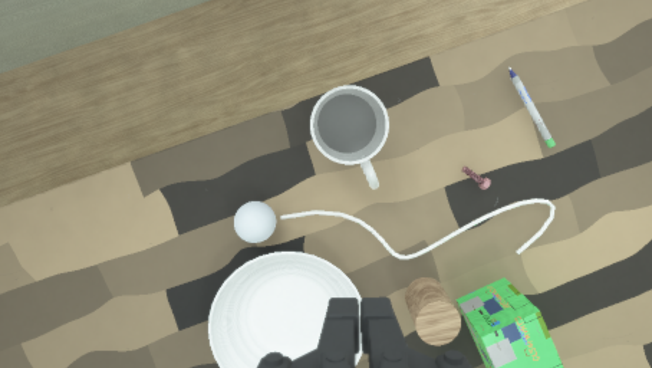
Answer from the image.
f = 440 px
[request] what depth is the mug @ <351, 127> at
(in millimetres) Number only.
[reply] 513
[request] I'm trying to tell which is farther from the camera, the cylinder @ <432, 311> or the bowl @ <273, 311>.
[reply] bowl
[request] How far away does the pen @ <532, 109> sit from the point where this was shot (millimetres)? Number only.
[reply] 500
